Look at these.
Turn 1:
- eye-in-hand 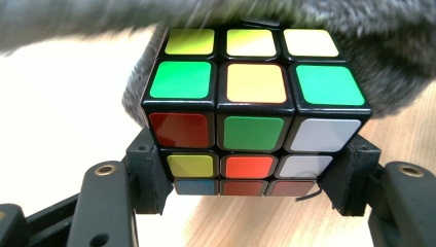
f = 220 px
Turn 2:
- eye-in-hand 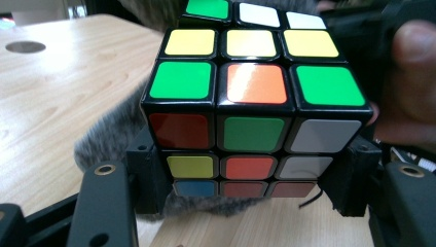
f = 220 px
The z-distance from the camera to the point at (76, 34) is 42.7 centimetres.
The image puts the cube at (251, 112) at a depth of 5.2 centimetres.
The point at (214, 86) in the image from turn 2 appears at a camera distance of 5.4 centimetres.
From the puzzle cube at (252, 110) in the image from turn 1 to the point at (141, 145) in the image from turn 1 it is 3.8 centimetres.
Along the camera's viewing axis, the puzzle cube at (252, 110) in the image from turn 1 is 5.9 centimetres out.
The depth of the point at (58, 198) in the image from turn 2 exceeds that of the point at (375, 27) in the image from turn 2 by 6.2 centimetres.
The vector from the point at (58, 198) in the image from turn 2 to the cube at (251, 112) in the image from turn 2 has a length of 19.0 centimetres.
